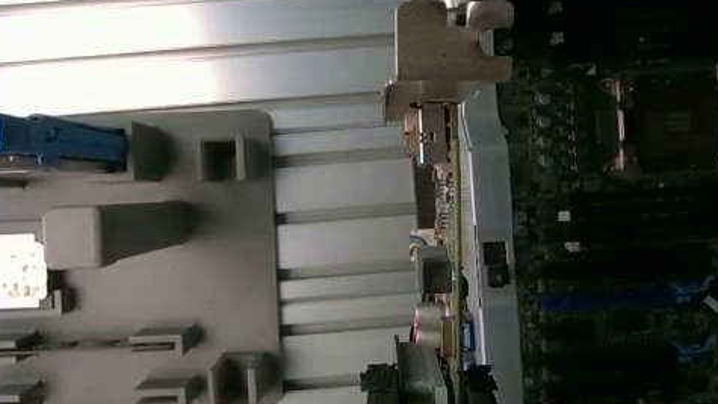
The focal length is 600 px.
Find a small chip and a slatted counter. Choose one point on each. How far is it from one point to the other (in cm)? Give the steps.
Small chip: pixel (12, 264), depth ≈ 39.7 cm
Slatted counter: pixel (157, 6), depth ≈ 41.3 cm
Offset across the image ≈ 20.0 cm
Depth offset = 41.3 - 39.7 = 1.6 cm
Total distance = sqrt(offset across the image^2 + depth offset^2) = sqrt(20.0^2 + 1.6^2) = 20.1 cm
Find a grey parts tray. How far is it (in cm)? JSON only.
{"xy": [216, 276], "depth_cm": 41.6}
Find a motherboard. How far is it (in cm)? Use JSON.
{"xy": [668, 292], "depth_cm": 40.6}
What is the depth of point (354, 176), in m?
0.42
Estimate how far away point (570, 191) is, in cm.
40.3
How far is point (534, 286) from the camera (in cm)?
40.5
